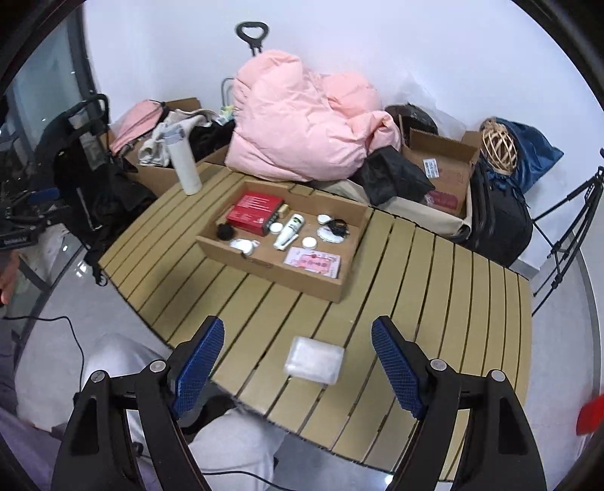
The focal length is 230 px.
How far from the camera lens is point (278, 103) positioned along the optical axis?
1.734ft

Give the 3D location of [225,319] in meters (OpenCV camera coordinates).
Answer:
(-0.136, 0.117, 0.410)

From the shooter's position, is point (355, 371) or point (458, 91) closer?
point (355, 371)

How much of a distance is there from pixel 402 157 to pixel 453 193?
22.3 cm

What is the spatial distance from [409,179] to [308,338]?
0.427 meters

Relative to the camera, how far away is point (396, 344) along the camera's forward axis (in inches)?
3.40

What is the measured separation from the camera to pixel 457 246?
488mm

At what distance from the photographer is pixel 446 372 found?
0.064m

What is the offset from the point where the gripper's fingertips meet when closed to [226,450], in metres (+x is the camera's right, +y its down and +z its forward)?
(-0.110, 0.257, 0.119)

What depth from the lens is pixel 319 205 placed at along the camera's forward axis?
0.525m

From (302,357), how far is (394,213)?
1.459 feet

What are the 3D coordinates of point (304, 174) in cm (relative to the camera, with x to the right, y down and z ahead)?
(1.7, -22.1, 59.4)

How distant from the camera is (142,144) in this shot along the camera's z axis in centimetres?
102.8

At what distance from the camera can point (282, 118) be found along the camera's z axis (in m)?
0.525

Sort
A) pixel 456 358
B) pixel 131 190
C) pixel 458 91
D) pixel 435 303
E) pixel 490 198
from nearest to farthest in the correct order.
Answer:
pixel 456 358, pixel 435 303, pixel 490 198, pixel 458 91, pixel 131 190

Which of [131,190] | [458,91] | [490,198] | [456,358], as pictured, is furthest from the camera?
[131,190]

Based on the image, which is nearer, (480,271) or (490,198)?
(480,271)

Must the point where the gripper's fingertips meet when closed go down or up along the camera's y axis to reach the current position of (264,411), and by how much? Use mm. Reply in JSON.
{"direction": "down", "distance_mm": 209}

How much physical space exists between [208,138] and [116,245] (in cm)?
52.2

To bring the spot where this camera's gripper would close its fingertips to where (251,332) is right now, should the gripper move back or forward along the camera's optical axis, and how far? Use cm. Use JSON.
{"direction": "forward", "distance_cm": 26.3}

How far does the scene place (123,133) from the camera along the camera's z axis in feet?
3.329

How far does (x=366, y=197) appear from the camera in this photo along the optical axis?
0.596 m

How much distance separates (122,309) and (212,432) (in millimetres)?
1035

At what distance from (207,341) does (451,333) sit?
447mm

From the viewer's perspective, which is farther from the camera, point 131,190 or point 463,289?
point 131,190

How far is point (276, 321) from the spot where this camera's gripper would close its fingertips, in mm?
289

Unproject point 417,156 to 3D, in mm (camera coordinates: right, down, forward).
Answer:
(354, -297, 577)
